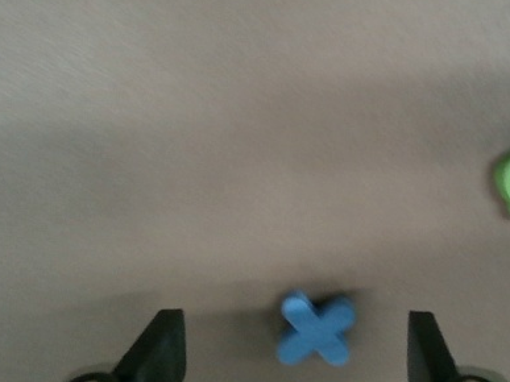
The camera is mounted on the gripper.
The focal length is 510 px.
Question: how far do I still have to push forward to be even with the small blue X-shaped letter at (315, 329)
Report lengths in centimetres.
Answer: 0.8 centimetres.

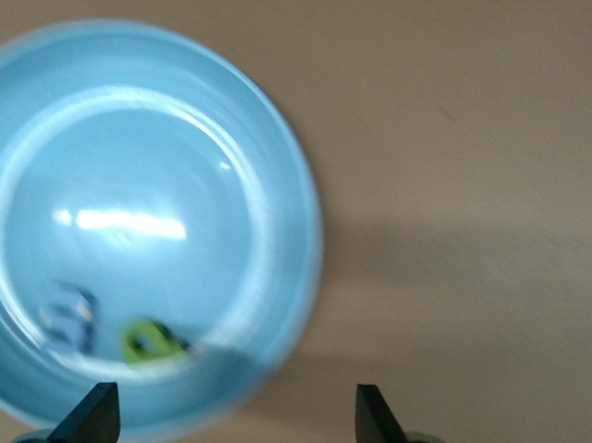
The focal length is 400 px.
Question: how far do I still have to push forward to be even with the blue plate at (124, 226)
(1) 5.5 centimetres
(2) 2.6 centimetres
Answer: (1)

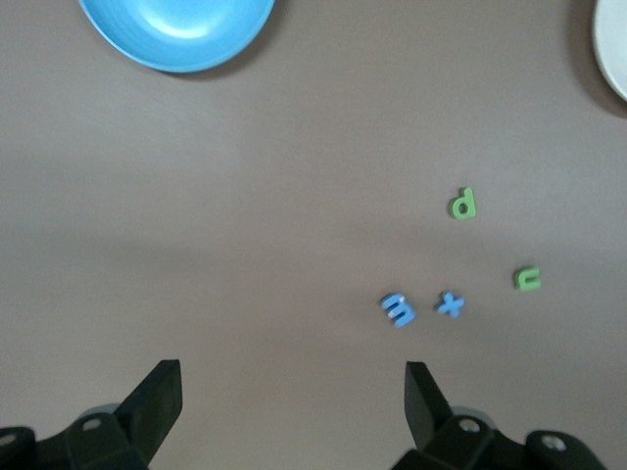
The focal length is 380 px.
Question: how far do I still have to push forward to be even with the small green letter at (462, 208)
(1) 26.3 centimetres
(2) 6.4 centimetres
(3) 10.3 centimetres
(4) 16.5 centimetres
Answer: (1)

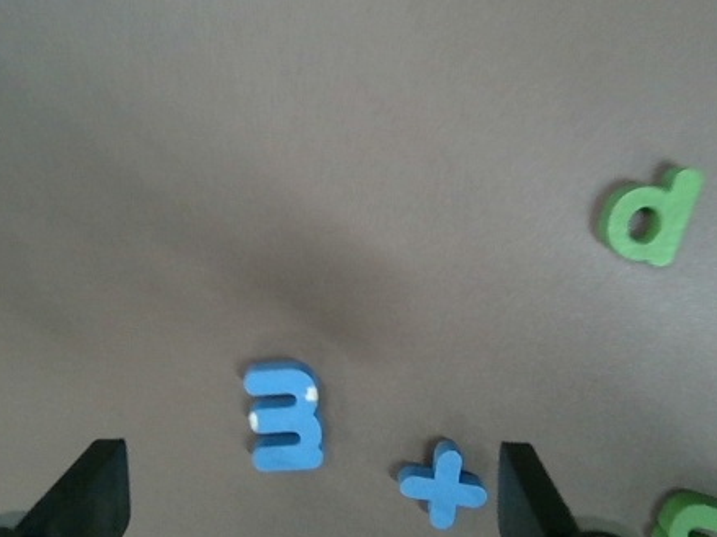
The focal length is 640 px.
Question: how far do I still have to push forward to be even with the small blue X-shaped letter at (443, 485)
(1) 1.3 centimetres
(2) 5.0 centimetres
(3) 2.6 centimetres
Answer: (2)

